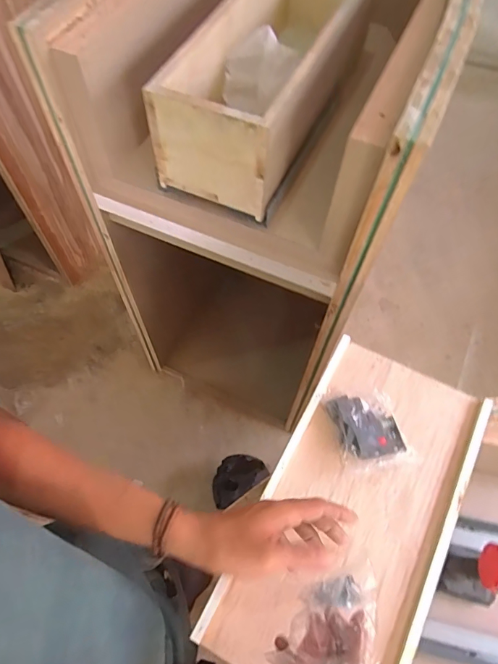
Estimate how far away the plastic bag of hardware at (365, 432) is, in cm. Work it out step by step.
Opposite edges: (345, 394), (378, 461)
True span ≈ 8.8 cm
Apparent span = √((378 - 345)² + (461 - 394)²) = 75 px
Focal length ≈ 410 px
Depth = focal length · true span / apparent span = 410 · 8.8 / 75 = 48.1 cm
